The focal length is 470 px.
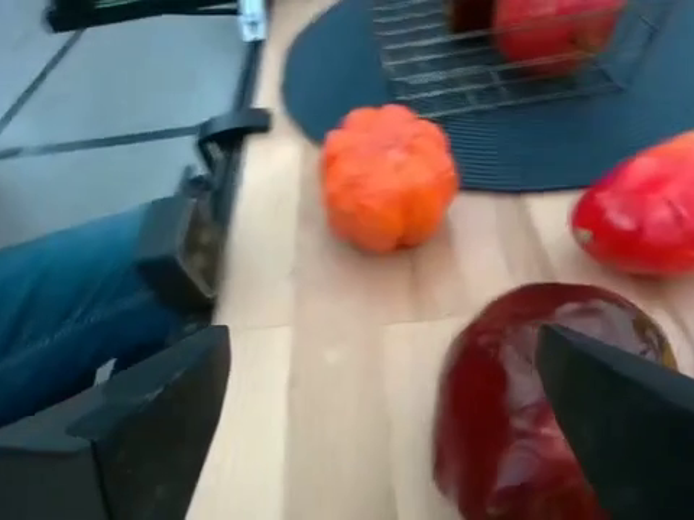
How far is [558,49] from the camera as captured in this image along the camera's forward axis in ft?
1.041

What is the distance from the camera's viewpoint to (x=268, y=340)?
0.789 feet

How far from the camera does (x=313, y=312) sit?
0.248 metres

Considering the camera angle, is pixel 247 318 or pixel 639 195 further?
pixel 247 318

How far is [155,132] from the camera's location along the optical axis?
1.907m

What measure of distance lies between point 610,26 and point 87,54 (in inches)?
111.62

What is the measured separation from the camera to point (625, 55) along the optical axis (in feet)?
1.176

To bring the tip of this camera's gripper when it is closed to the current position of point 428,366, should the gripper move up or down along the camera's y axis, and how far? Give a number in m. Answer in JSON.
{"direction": "down", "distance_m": 0.031}

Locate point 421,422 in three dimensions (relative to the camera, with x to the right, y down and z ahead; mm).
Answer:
(32, 71, 204)

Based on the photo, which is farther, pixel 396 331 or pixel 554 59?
pixel 554 59

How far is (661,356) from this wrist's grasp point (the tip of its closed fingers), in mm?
91

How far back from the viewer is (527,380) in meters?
0.141

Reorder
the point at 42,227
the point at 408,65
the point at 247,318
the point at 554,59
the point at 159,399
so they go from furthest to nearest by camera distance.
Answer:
the point at 42,227 → the point at 408,65 → the point at 554,59 → the point at 247,318 → the point at 159,399

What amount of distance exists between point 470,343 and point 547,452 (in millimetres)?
41

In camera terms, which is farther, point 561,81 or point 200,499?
point 561,81

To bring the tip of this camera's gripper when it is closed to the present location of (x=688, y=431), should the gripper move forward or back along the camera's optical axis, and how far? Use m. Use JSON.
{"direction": "back", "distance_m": 0.043}

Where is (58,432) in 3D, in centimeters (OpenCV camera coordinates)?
(-3.7, 2.2, 5.8)

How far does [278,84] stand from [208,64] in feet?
6.779

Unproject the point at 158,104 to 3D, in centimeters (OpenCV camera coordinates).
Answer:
(-83.9, -69.0, 205.0)

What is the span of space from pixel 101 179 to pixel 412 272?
181.0 centimetres

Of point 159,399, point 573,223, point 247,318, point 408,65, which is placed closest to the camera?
point 159,399

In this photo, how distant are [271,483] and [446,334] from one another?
105 millimetres

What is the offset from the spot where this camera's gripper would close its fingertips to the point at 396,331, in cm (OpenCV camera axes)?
(1.7, 1.7, 12.5)

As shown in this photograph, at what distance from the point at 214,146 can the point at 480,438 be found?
11.72 inches

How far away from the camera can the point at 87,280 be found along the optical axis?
49.1cm

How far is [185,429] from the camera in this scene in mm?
82

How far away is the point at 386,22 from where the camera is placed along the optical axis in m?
0.443
